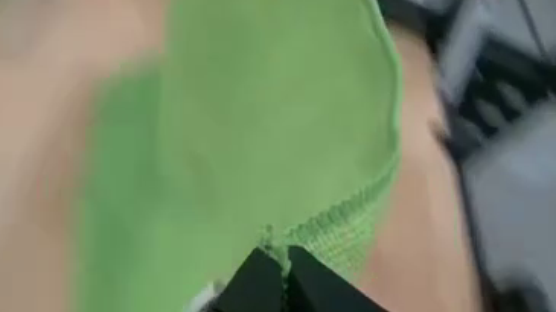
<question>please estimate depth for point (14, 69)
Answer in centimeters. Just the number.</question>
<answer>39.6</answer>
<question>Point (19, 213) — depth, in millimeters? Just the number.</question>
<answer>328</answer>
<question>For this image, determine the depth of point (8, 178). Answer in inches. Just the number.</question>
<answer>13.4</answer>
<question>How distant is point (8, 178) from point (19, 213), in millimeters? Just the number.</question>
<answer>30</answer>
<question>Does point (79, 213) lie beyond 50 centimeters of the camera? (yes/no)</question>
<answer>No</answer>
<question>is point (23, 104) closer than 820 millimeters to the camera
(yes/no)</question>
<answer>Yes</answer>
